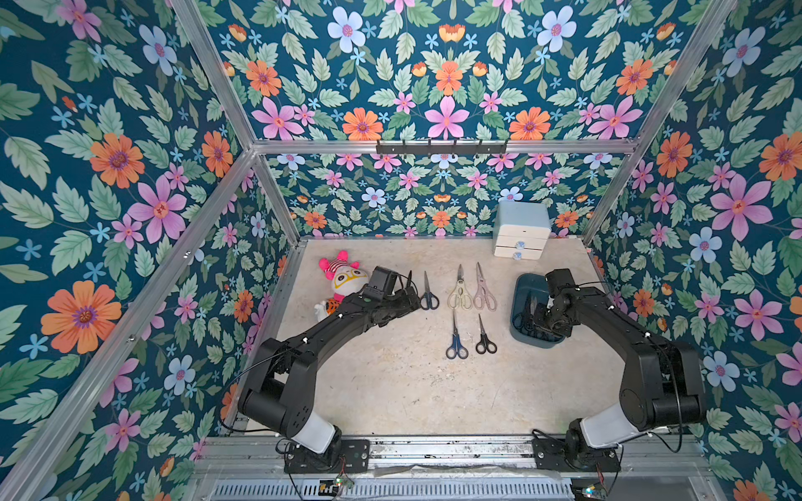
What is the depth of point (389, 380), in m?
0.877
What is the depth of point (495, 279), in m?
1.103
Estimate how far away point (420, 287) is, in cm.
107.7
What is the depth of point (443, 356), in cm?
92.1
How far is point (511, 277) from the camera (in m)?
1.103
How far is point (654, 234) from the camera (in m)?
0.911
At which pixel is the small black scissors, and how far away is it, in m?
(484, 345), 0.938 m
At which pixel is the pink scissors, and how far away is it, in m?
(483, 298), 1.052 m
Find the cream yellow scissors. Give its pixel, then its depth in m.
(460, 296), 1.041 m
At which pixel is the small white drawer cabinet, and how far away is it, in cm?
(520, 229), 106.0 cm
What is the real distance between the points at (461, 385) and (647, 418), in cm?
48.6
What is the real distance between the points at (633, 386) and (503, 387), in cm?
43.5
